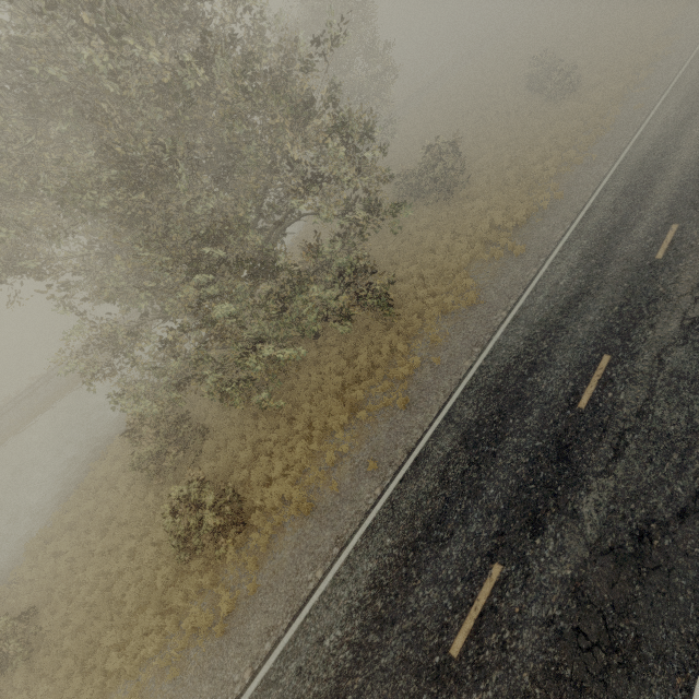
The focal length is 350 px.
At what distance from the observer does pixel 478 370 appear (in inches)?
513

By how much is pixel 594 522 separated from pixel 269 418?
11780 millimetres

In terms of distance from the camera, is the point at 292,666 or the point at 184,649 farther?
the point at 184,649

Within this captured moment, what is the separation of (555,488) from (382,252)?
16816 millimetres

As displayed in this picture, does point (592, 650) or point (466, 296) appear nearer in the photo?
point (592, 650)

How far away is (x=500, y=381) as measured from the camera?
1227cm

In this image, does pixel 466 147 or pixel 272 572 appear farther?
pixel 466 147

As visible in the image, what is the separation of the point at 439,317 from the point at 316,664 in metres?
13.0

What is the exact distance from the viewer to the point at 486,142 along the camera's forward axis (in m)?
26.9

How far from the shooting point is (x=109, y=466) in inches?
711

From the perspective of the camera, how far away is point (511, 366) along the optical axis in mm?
12516

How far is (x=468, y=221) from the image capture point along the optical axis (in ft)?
67.1

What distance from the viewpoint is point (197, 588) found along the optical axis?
1172 cm

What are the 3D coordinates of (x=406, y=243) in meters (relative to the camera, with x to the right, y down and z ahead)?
(3.54, -6.57, 21.55)

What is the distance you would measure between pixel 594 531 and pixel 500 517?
208cm

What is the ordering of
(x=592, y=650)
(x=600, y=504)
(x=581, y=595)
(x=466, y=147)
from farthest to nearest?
(x=466, y=147)
(x=600, y=504)
(x=581, y=595)
(x=592, y=650)

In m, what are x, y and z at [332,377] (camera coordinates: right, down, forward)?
(-0.77, 1.27, 15.92)

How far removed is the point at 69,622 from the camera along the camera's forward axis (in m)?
13.1

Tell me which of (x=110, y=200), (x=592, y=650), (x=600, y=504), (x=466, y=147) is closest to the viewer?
(x=592, y=650)
